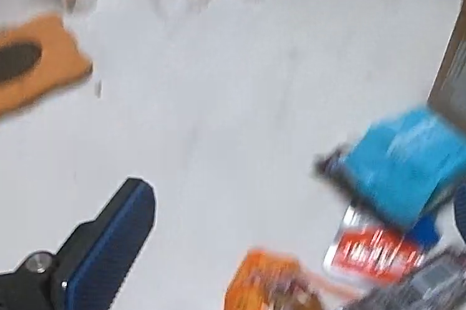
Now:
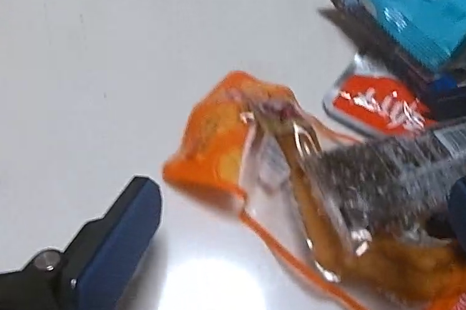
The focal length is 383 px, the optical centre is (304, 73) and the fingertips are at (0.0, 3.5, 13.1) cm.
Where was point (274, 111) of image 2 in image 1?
[285, 290]
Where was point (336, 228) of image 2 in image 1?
out of view
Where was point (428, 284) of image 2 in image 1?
out of view
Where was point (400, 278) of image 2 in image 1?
out of view
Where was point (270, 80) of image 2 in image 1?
[280, 251]
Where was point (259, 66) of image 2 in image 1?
[270, 237]
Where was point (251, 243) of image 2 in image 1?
out of view
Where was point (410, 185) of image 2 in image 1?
out of view
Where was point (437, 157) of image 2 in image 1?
[413, 299]
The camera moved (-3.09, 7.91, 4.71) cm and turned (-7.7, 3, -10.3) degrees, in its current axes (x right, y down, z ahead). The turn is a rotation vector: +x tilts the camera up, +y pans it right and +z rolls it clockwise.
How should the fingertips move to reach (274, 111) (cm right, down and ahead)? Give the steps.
Same point in image 1: (285, 290)
Lens distortion: too large to triangulate
Depth ≈ 16.9 cm
Right of the camera = (x - centre x) × depth / focal length = (274 - 304) × 16.9 / 383 = -1.3 cm
Down from the camera = (y - centre y) × depth / focal length = (111 - 73) × 16.9 / 383 = 1.7 cm
From the fingertips = (right, down, depth) - fingertips = (-1.3, 1.7, 16.9) - (0.0, 3.5, 13.1) = (-1.3, -1.8, 3.8) cm
Between the fingers? no
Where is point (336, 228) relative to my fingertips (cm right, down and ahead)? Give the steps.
Same point in image 1: out of view, so can't triangulate
Depth ≈ 14.0 cm
Right of the camera ≈ 1.3 cm
Down from the camera ≈ 6.1 cm
From the fingertips = (right, down, depth) - fingertips = (1.3, 6.1, 14.0) - (0.0, 3.5, 13.1) = (1.3, 2.6, 0.9) cm
Between the fingers? no
